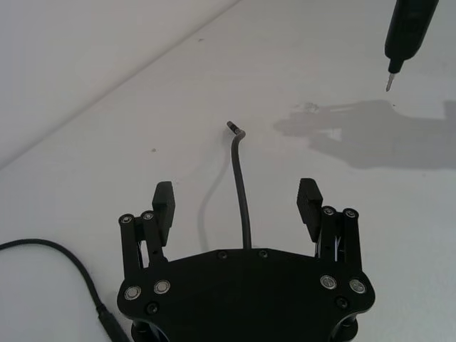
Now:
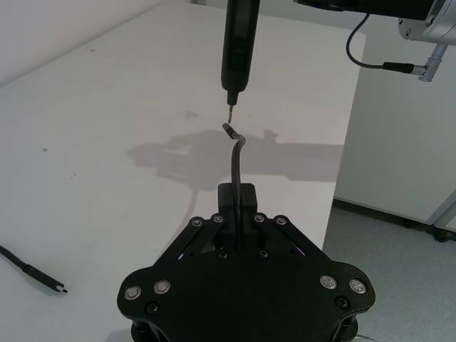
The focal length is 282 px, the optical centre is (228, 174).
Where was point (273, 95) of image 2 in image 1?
[425, 75]
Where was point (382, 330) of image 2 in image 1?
out of view
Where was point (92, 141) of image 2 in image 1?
[198, 141]
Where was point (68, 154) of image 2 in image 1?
[173, 156]
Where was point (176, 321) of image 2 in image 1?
on the gripper
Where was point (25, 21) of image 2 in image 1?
[140, 18]
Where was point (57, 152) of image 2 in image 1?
[163, 154]
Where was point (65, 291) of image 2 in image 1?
hidden
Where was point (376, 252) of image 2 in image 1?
out of view
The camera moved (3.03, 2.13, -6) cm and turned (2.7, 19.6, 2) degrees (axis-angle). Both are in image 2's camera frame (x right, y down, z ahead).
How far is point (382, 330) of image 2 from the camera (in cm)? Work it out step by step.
Match in image 1: out of view, so can't triangulate
Depth by eye: about 93.8 cm
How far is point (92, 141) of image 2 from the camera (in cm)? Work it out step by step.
Match in image 1: (198, 141)
Lens distortion: small
Without the rotation = (198, 141) rotated by (-2.7, -19.6, -2) degrees = (92, 155)
Shift in y = 155 - 141 = 14 px
Pixels from centre = 155 - 174 = -19 px
Depth = (focal length * move down - pixels from centre * move ahead) / shift = (282 * 2.13 - (-19) * (-6)) / 14 = (600.66 - 114) / 14 = 486.66 / 14 = 34.8 cm
